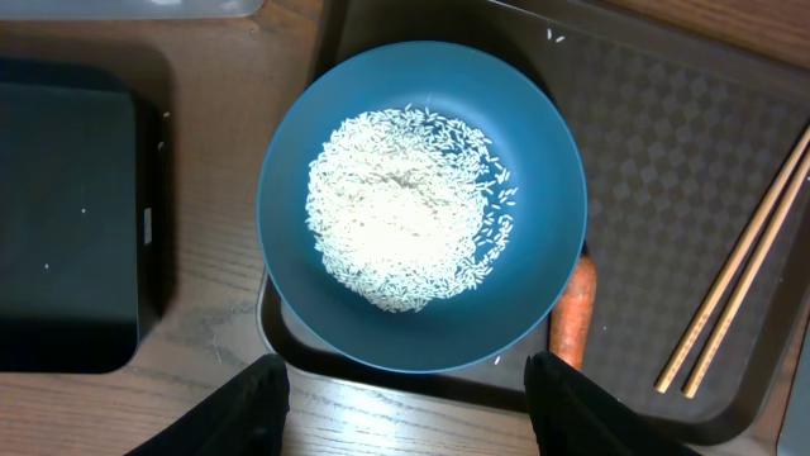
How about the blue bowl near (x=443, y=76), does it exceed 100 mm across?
Yep.

